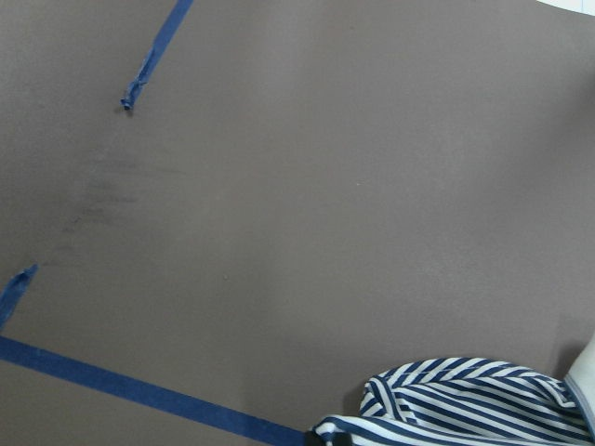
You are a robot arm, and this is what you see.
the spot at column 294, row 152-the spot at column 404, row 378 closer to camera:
the spot at column 404, row 378
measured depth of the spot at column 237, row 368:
23 centimetres
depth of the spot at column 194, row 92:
28 centimetres
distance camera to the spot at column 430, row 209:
28 centimetres
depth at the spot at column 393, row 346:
24 centimetres
